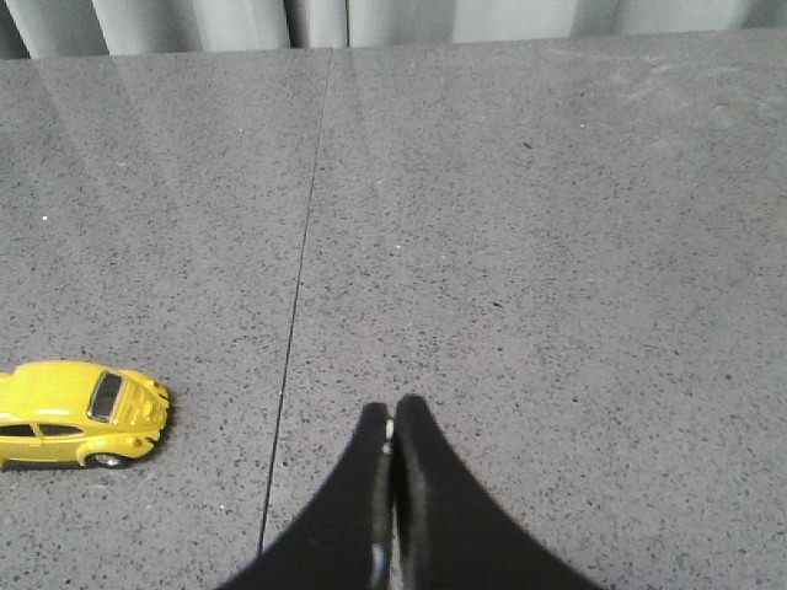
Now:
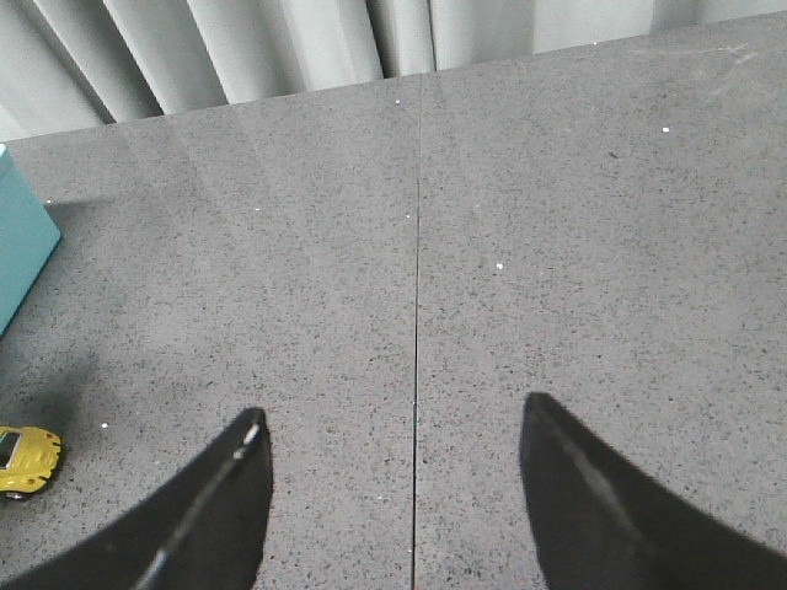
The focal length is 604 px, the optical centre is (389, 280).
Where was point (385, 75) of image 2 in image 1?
[293, 45]
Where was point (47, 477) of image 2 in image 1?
out of view
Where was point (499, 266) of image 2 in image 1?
[398, 246]
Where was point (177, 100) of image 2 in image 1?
[48, 44]
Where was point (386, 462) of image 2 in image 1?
[236, 463]
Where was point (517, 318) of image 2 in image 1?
[412, 303]
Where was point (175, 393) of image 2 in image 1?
out of view
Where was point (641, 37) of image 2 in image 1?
[561, 40]
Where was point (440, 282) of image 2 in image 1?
[329, 259]
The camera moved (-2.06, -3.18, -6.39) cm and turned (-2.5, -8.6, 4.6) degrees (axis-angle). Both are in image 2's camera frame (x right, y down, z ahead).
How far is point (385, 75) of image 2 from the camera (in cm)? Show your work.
Match in image 1: (293, 45)
Lens distortion: small
Corrected for the turn = (293, 45) rotated by (2.5, 8.6, -4.6) degrees = (364, 23)
Parallax in y = 23 - 75 = -52 px
Pixels from centre = 23 - 280 = -257 px
Depth = (focal length * move down - pixels from centre * move ahead) / parallax = (604 * (-3.18) - (-257) * (-6.39)) / (-52) = (-1920.72 - 1642.23) / (-52) = -3562.95 / (-52) = 68.5 cm
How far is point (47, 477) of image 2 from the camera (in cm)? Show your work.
Match in image 1: out of view, so can't triangulate
Estimated depth: about 40.1 cm
